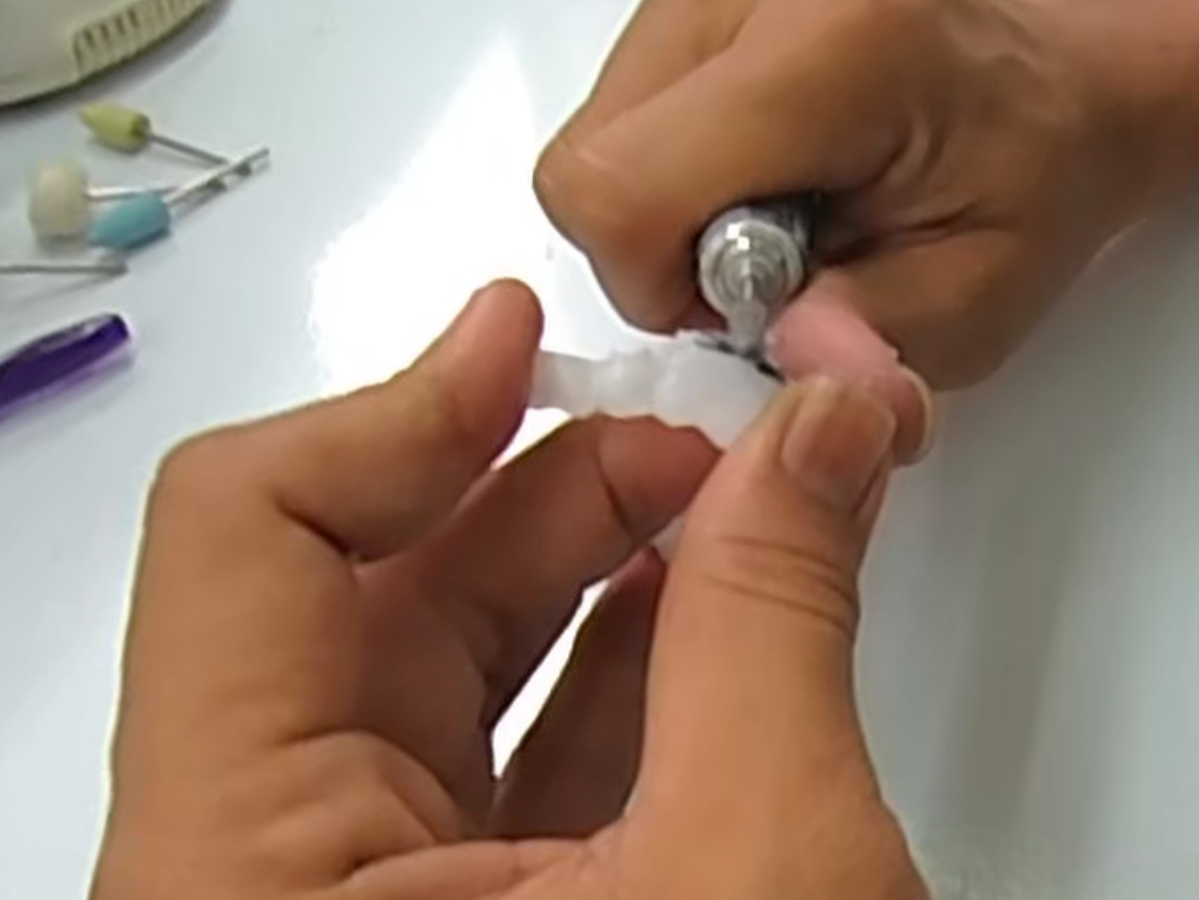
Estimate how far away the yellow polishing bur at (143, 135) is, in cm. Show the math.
Endpoints: (78, 111), (224, 164)
Physical size ≈ 4.0 cm
Apparent size = √((224 - 78)² + (164 - 111)²) = 155 px
Focal length ≈ 1390 px
Distance from the camera = focal length × physical size / apparent size = 1390 × 4.0 / 155 = 35.9 cm
